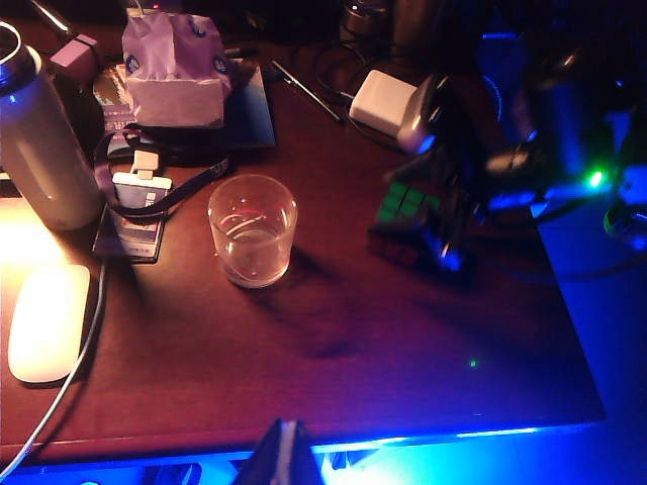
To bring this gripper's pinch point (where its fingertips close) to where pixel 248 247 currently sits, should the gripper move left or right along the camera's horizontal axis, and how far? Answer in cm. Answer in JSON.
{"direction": "left", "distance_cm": 6.6}

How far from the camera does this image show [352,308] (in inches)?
18.73

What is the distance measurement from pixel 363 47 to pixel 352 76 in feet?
0.18

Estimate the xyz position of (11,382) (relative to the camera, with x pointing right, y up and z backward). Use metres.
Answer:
(-0.277, -0.120, -0.397)

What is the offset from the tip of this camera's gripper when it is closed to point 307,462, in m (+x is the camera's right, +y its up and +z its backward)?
(0.005, -0.001, 0.014)

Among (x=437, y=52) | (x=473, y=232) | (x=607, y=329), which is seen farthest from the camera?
(x=607, y=329)

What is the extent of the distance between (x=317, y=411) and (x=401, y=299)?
0.14 m

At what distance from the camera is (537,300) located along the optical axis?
1.665 feet

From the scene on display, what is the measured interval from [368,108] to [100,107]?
32.6 centimetres

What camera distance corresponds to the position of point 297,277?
487 millimetres

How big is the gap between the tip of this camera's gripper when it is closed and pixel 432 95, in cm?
32.3

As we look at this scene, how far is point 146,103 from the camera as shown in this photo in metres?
0.50

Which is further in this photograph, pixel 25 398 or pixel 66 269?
pixel 66 269

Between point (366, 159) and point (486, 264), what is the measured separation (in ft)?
0.64

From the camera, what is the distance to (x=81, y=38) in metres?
0.57

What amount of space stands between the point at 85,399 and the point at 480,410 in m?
0.36

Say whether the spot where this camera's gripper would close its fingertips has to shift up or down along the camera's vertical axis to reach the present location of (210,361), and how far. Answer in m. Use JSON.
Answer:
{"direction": "down", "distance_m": 0.072}

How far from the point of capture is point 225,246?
41.6 centimetres

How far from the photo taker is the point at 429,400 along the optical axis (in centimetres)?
43.8

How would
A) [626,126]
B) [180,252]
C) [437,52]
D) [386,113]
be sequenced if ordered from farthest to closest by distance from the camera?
1. [437,52]
2. [386,113]
3. [180,252]
4. [626,126]

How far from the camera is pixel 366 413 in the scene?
1.393 ft

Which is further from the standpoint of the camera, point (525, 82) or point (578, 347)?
point (578, 347)

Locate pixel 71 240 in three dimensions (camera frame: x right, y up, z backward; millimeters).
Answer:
(-268, 3, -474)

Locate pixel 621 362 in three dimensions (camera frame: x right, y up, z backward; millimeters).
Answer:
(799, -328, -1273)

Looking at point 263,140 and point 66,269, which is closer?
point 66,269

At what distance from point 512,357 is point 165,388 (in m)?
0.34

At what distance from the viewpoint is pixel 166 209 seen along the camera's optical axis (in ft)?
1.66
